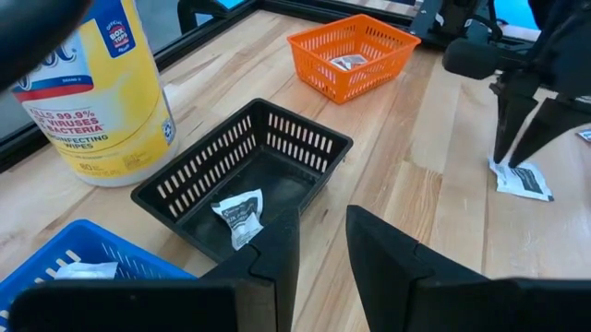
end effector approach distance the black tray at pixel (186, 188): 5.8 in.
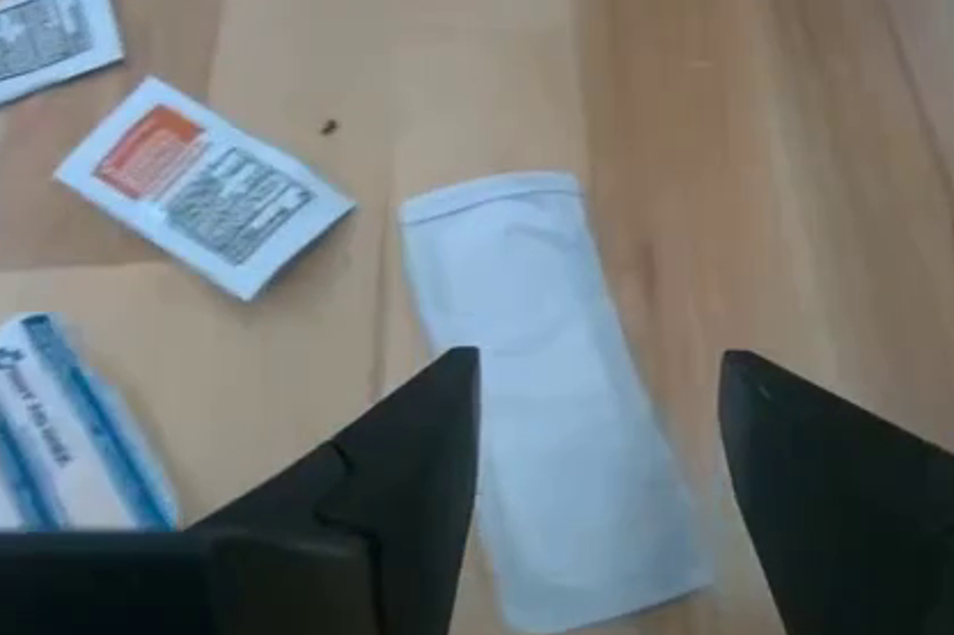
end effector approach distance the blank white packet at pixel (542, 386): 1.0 in.
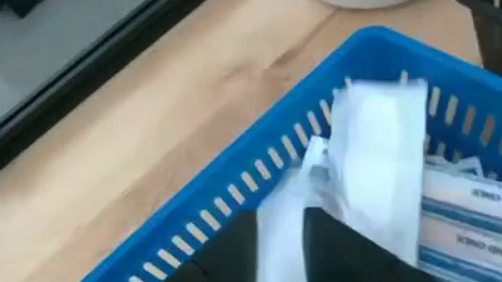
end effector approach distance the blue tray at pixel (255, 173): 2.0 in.
